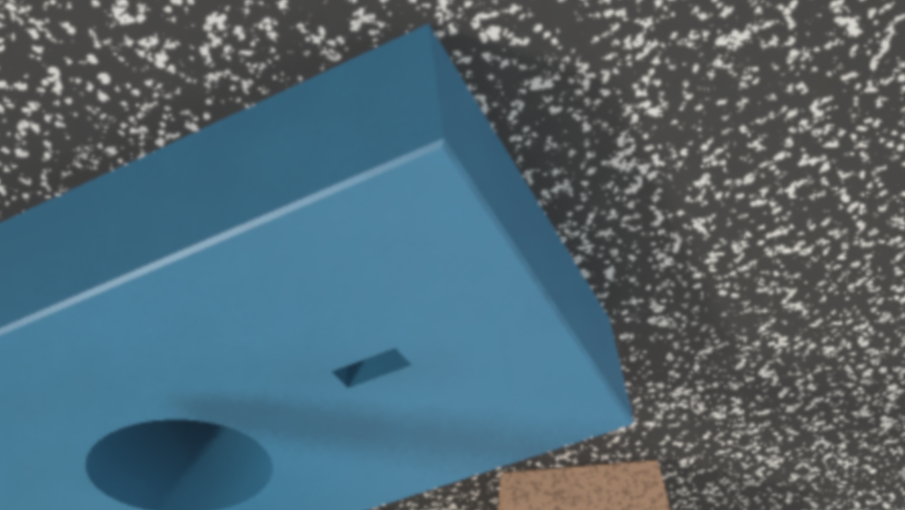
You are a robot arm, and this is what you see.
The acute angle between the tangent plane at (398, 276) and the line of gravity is 90 degrees.
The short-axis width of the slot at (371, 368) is 4 mm.
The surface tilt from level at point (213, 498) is 89 degrees.
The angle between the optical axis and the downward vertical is 49 degrees.
